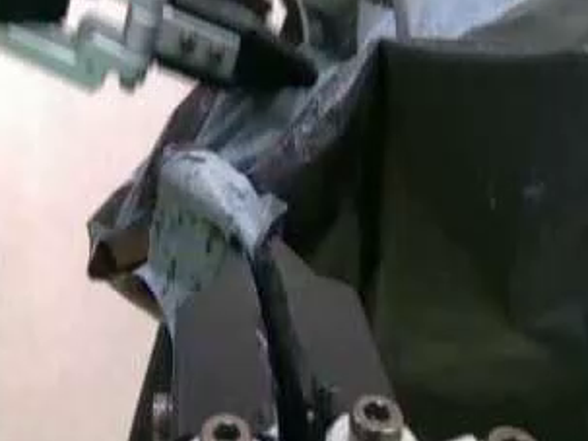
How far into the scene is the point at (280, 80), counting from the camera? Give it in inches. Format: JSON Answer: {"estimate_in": 9.0}
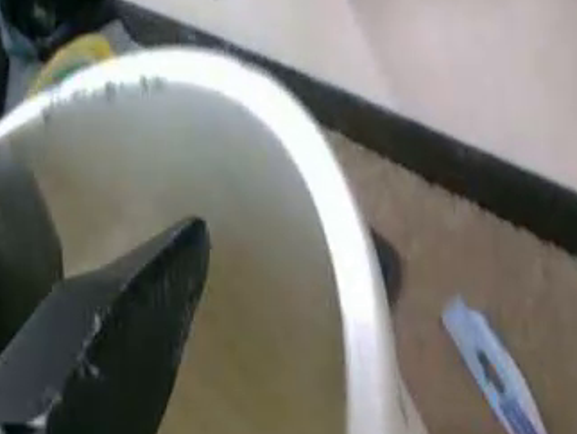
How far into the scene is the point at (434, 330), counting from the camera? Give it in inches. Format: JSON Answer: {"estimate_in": 17.0}
